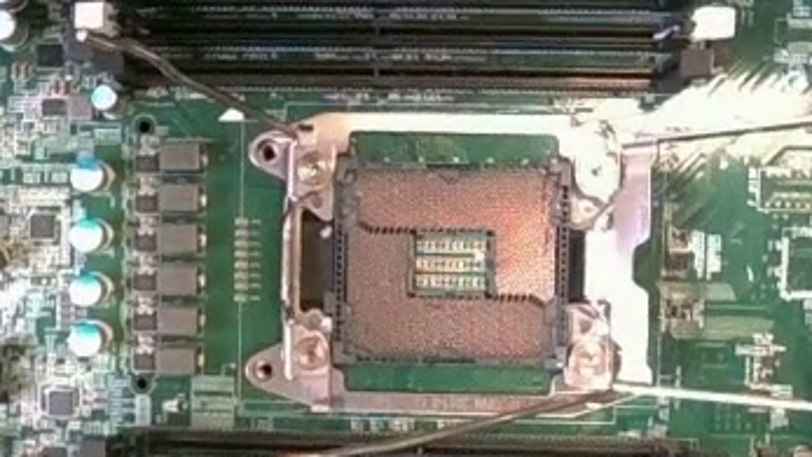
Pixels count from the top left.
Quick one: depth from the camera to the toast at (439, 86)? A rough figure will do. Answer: Not in frame.
